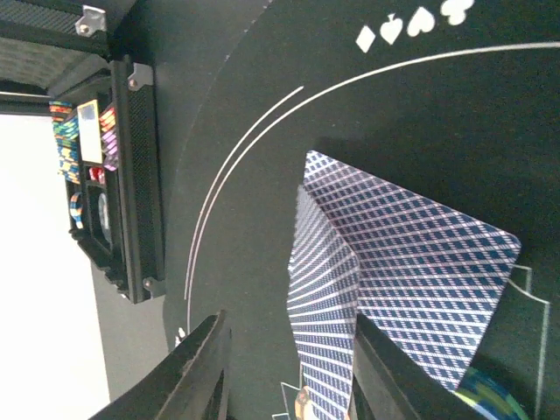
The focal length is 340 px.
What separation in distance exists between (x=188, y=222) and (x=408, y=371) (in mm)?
221

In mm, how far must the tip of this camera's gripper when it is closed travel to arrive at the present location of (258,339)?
119

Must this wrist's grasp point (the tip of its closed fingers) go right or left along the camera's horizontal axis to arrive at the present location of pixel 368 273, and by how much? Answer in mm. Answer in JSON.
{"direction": "right", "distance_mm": 31}

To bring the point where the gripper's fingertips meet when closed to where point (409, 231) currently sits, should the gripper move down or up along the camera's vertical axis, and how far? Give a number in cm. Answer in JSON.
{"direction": "up", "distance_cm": 2.7}

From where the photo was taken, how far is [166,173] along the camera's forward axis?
284 mm

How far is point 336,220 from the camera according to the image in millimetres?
135

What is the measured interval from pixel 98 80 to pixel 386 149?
0.887ft

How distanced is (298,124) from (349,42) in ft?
0.133

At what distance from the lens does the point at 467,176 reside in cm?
10.2

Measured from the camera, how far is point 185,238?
0.881 feet

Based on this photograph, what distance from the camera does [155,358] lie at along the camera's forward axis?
37.8 cm

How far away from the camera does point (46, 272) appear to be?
2.066 feet

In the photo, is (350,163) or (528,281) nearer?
(528,281)

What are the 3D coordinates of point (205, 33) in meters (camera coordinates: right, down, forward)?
(-0.044, -0.109, 0.209)

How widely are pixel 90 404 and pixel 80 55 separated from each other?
0.701 meters

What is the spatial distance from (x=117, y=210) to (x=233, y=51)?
0.241 metres

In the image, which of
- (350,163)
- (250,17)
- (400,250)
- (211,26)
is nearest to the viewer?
(400,250)

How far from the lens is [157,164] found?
292 mm

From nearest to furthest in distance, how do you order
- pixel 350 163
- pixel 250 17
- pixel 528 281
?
pixel 528 281 < pixel 350 163 < pixel 250 17

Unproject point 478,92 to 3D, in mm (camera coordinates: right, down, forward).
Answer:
(58, -34, 97)

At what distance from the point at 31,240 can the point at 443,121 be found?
0.712 meters

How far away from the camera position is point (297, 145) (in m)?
0.158

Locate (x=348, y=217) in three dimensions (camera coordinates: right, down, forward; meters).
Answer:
(0.028, 0.002, 0.133)

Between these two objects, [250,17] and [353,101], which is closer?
[353,101]

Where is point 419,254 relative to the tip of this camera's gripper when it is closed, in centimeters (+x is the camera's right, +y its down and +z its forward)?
(4.3, -2.0, 1.3)

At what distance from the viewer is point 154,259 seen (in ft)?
1.007

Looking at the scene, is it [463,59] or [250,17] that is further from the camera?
[250,17]
